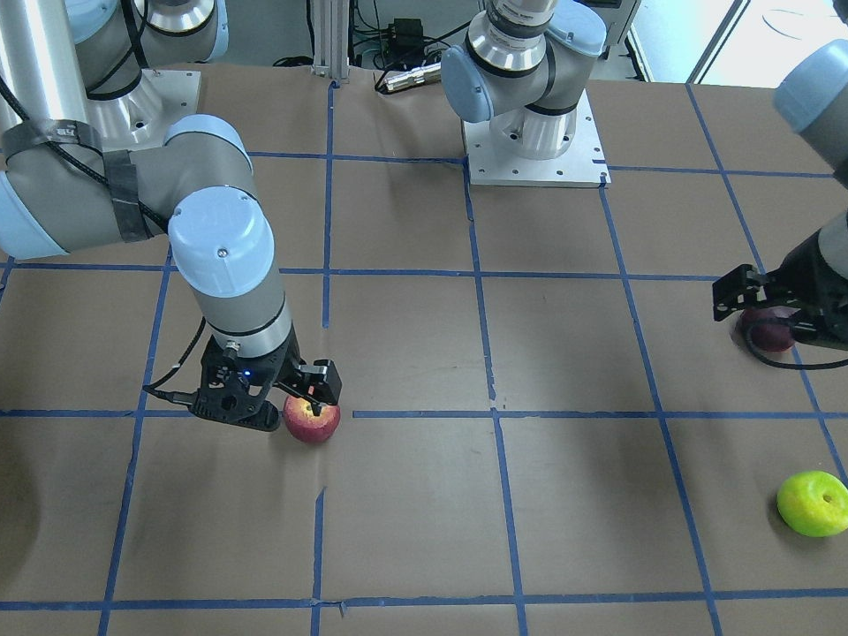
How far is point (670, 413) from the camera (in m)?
0.873
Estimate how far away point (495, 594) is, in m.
0.747
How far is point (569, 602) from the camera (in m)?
0.745
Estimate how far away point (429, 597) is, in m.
0.742
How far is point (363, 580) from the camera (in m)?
0.747
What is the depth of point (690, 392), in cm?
89.8
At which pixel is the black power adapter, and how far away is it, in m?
(407, 39), 2.229 m
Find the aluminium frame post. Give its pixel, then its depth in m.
(330, 17), 1.086 m
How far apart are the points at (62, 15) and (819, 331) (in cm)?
74.8
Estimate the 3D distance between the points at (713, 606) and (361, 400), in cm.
50.5
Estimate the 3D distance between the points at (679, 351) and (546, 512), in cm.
33.9
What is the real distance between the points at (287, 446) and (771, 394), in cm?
70.6
